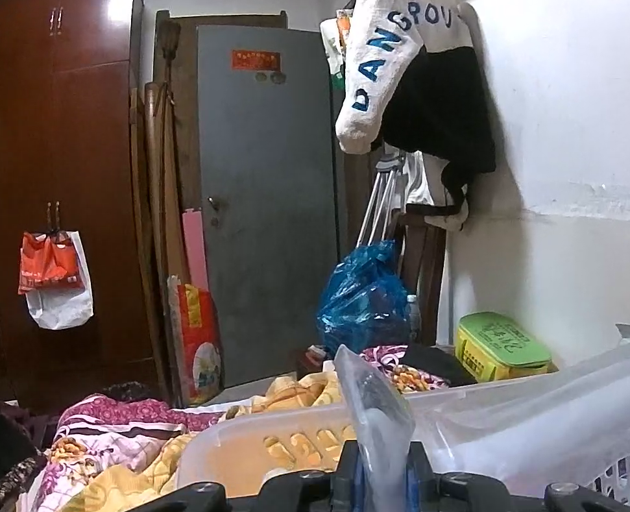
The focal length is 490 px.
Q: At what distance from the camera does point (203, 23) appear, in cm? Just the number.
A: 264.1
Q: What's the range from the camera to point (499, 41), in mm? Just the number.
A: 1270
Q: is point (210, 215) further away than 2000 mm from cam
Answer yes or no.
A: Yes
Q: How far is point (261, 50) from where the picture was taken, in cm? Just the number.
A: 257.5
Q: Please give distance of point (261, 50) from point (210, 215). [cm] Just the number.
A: 97.3
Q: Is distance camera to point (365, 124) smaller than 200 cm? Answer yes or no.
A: Yes
